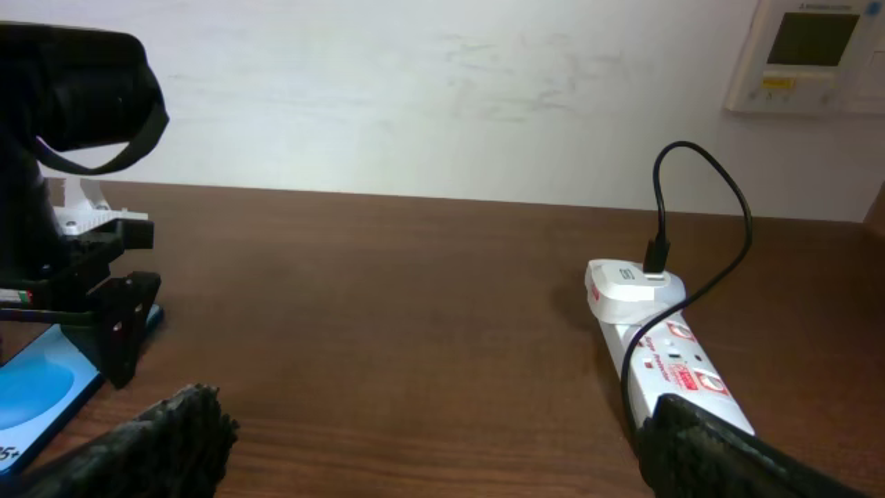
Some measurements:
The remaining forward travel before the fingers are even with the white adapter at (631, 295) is 22.7 cm.
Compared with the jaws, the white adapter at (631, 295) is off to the right.
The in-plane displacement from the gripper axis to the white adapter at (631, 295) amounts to 14.7 cm to the right and 10.5 cm down.
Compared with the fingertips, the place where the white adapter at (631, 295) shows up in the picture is higher.
